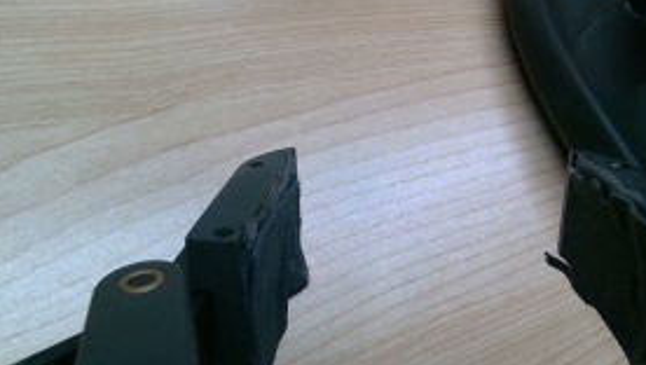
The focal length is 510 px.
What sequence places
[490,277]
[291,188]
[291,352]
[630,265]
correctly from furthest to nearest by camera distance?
[490,277] → [291,352] → [291,188] → [630,265]

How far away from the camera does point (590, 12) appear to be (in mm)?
204

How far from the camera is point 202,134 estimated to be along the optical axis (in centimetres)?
16.2

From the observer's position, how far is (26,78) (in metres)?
0.16

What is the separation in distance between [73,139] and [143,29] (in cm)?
4.4

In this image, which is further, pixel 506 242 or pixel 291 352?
pixel 506 242

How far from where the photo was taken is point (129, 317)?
0.07 metres

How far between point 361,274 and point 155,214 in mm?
62

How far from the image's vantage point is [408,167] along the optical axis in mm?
173

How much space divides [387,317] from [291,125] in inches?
2.71

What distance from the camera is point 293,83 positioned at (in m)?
0.18

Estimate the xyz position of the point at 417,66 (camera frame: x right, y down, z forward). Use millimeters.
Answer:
(37, -44, 192)

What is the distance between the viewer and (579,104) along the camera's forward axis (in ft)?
0.57

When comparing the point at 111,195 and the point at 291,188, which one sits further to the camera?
the point at 111,195

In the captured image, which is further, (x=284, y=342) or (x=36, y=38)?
(x=36, y=38)

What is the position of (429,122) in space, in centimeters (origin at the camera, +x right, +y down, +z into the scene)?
(3.9, -2.2, 18.3)

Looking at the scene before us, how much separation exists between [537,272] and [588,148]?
48 millimetres

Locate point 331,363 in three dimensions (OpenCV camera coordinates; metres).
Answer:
(0.003, 0.051, 0.143)

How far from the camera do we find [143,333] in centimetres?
6.3

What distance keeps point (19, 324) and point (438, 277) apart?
0.11m

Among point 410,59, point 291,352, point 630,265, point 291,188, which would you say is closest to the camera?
point 630,265

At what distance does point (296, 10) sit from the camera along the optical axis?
0.621 ft

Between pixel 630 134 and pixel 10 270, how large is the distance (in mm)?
200
